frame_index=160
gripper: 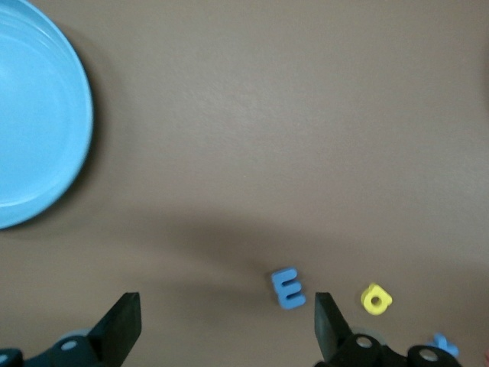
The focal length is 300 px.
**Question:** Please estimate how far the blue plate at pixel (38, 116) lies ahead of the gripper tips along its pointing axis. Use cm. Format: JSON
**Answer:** {"answer_cm": 10.1}

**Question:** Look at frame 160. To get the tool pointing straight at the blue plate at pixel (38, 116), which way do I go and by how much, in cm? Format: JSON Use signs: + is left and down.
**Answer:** {"left_cm": 17.1, "down_cm": -11.6}

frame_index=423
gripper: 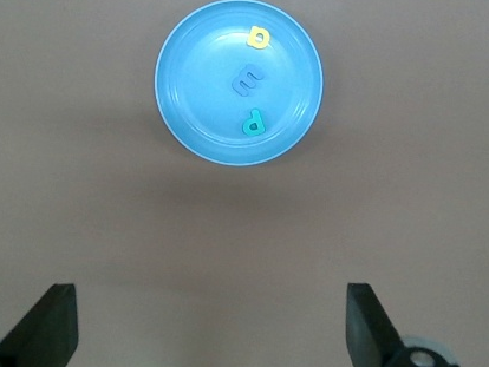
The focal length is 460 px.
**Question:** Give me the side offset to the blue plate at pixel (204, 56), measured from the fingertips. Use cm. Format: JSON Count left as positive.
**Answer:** {"left_cm": 3.7}

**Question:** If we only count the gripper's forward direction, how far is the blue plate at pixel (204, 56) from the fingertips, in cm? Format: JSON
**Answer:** {"answer_cm": 39.6}

